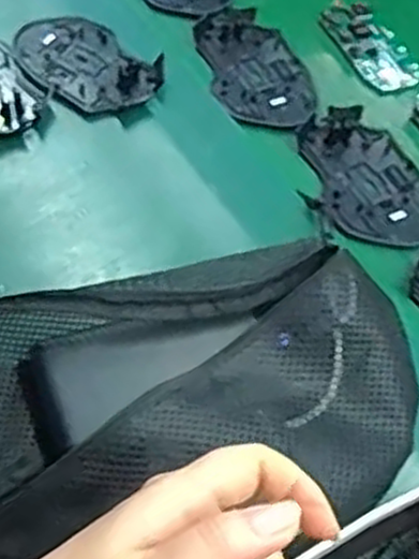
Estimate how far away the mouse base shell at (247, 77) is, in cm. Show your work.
Endpoints: (210, 15), (296, 129)
Physical size ≈ 10.7 cm
Size in the image = √((296 - 210)² + (129 - 15)²) = 143 px
Focal length ≈ 820 px
Distance = focal length × physical size / size in the image = 820 × 10.7 / 143 = 61.4 cm
